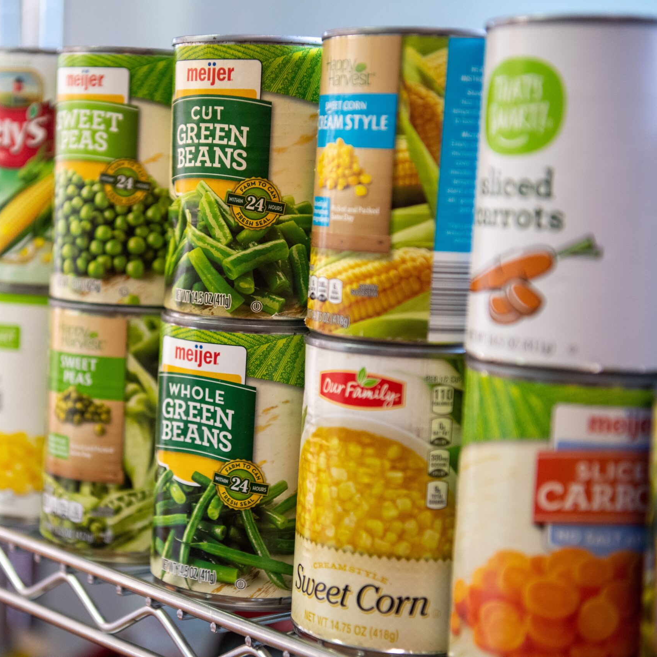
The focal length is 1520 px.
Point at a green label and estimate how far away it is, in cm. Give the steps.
Location: (523, 106)
Opposite edges: (512, 154), (533, 58)
Apparent size = sqrt((533 - 512)^2 + (154 - 58)^2) = 98 px
True size: about 3.3 cm
Distance from the camera = focal length * true size / apparent size = 1520 * 3.3 / 98 = 51.2 cm
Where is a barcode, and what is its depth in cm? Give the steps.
Location: (448, 296)
Opposite edges: (445, 342), (452, 252)
Apparent size = sqrt((452 - 445)^2 + (342 - 252)^2) = 90 px
True size: about 3.3 cm
Distance from the camera = focal length * true size / apparent size = 1520 * 3.3 / 90 = 55.7 cm
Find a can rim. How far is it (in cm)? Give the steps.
Location: (403, 32)
Opposite edges: (322, 34), (483, 32)
Apparent size = sqrt((483 - 322)^2 + (34 - 32)^2) = 161 px
True size: about 5.9 cm
Distance from the camera = focal length * true size / apparent size = 1520 * 5.9 / 161 = 55.7 cm
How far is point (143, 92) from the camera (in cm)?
66.0
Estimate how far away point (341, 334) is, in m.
0.575
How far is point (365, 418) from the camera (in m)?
0.571
